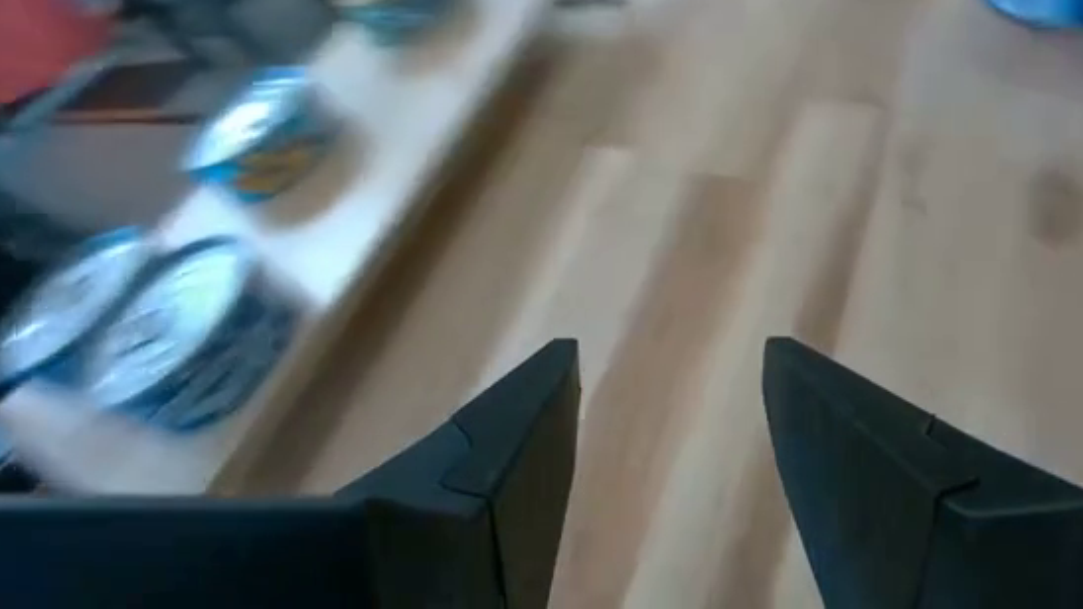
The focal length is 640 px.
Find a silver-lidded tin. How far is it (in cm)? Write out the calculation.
Position in the image: (48, 329)
Edges: (22, 376), (115, 229)
Span in pixels = sqrt((115 - 22)**2 + (376 - 229)**2) = 174 px
Actual span ~ 8.5 cm
Distance = focal length * actual span / span in pixels = 640 * 8.5 / 174 = 31.3 cm
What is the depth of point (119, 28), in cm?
375.1
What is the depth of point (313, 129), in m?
0.365
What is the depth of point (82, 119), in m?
3.584
